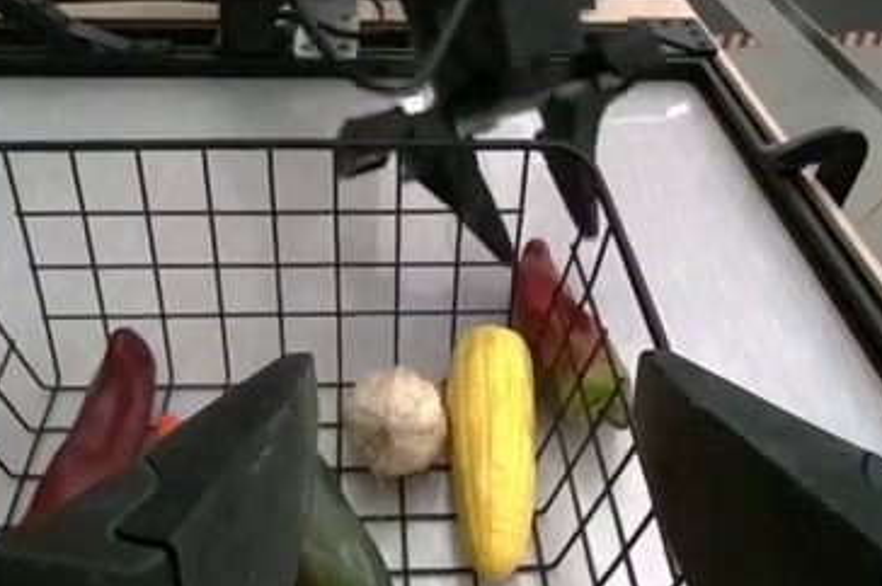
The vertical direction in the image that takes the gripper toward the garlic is down.
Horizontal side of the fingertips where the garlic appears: left
